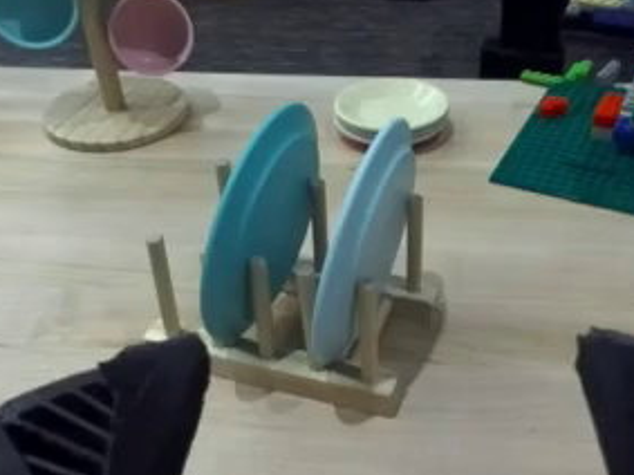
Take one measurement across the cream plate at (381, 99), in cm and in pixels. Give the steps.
Real span ≈ 7.9 cm
Edges: (334, 114), (445, 96)
Span in pixels = √((445 - 334)² + (114 - 96)²) = 112 px
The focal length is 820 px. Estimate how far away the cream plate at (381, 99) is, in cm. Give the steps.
Depth = focal length × real span / span in pixels = 820 × 7.9 / 112 = 57.8 cm
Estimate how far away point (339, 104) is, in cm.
56.9
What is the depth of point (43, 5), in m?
0.520
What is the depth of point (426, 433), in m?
0.366
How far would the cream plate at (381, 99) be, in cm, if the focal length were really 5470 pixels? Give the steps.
Depth = focal length × real span / span in pixels = 5470 × 7.9 / 112 = 385.8 cm
